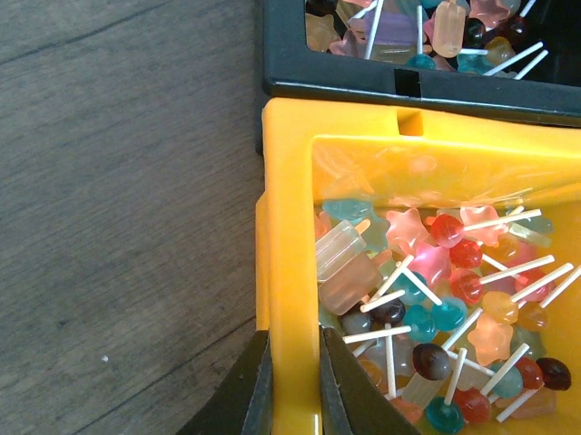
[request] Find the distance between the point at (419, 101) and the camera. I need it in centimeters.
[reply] 8.3 cm.
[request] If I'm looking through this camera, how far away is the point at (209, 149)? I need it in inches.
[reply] 6.0 in.
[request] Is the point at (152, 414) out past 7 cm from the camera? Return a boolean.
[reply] True
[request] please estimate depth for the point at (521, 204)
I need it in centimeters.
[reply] 15.6 cm.
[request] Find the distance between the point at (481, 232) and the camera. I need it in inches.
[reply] 6.1 in.
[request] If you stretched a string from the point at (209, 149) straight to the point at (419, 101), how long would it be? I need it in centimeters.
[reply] 9.5 cm.
